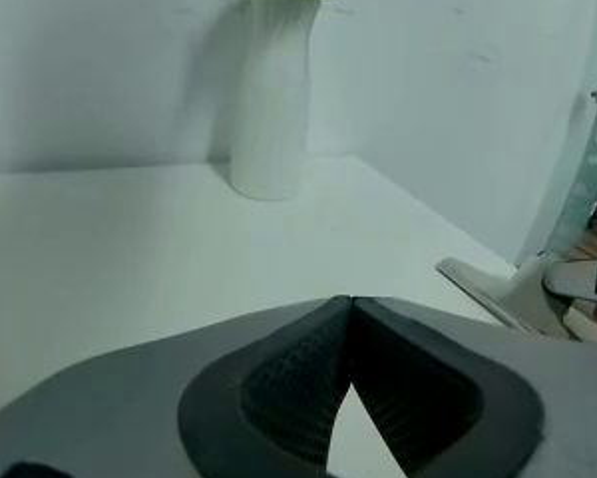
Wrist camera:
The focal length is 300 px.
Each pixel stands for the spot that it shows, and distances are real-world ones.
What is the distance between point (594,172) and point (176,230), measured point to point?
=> Approx. 177.3 cm
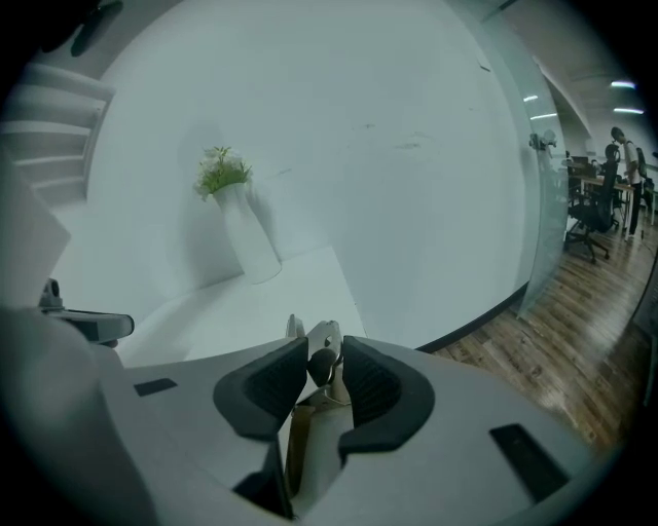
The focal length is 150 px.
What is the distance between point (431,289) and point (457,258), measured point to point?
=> Approx. 15.7 cm
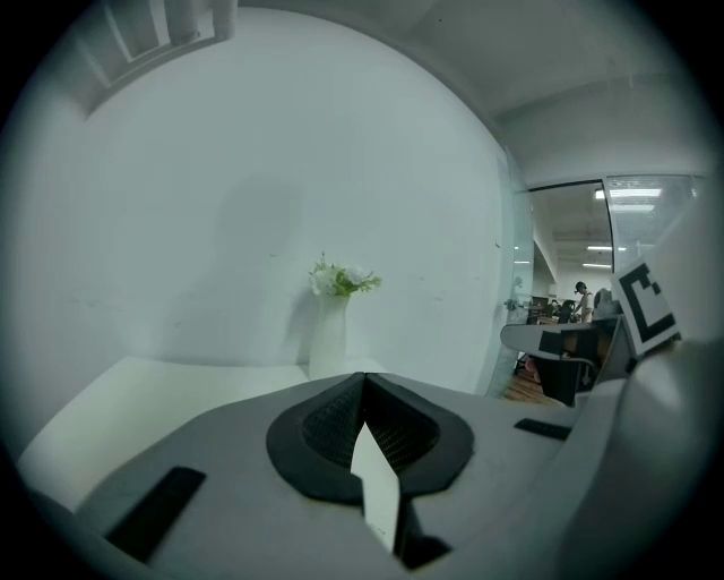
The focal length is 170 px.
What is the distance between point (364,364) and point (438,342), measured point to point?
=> Approx. 42.1 cm
